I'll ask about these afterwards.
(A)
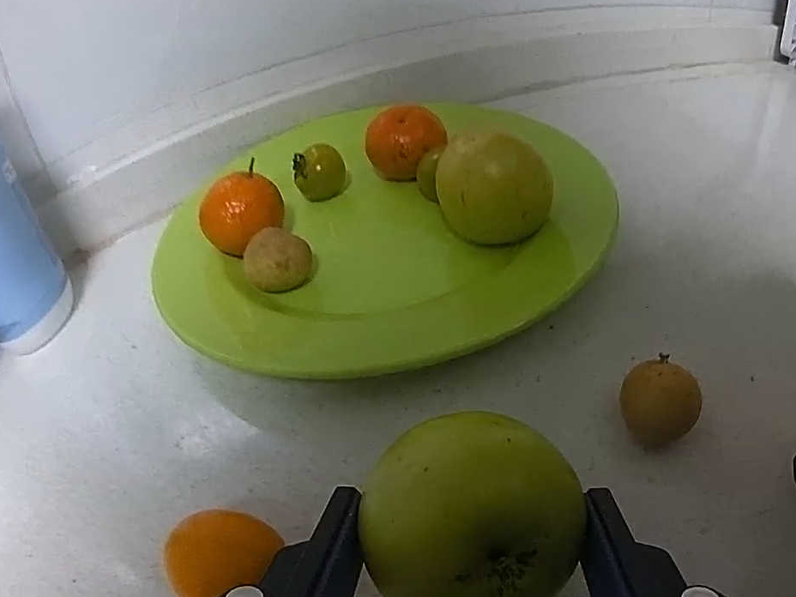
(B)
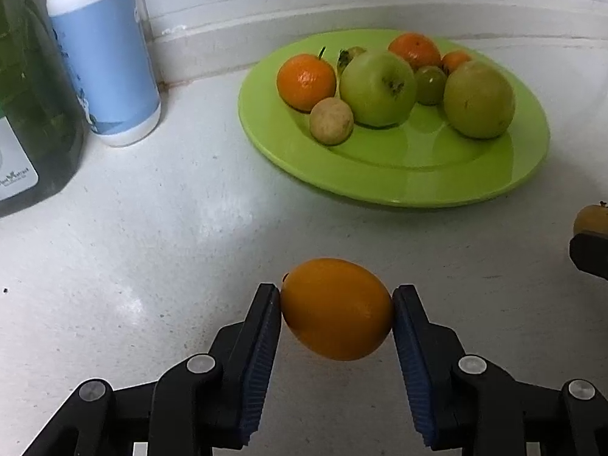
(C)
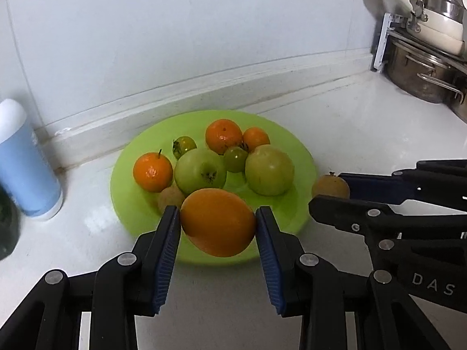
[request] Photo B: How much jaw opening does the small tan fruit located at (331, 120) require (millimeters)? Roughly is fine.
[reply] 29 mm.
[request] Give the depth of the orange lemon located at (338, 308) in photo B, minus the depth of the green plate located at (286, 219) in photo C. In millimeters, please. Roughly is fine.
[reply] -111 mm.
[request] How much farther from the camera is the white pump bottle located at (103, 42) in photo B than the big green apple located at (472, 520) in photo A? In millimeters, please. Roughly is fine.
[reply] 91 mm.
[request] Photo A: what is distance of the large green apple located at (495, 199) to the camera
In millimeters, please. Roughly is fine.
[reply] 200 mm.
